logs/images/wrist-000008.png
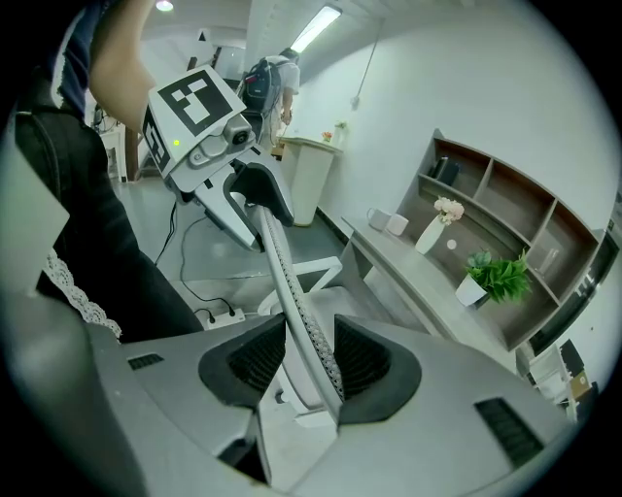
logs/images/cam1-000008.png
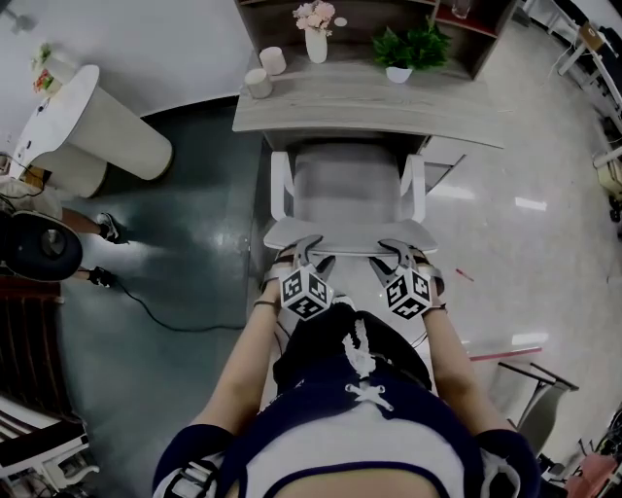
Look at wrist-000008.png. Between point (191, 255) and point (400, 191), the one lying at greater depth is point (400, 191).
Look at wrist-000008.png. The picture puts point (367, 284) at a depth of 103.0 cm.
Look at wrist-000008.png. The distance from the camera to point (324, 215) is 161.8 cm.
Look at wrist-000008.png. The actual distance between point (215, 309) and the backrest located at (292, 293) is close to 94.3 cm.
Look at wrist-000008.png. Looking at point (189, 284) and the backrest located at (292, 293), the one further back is point (189, 284).
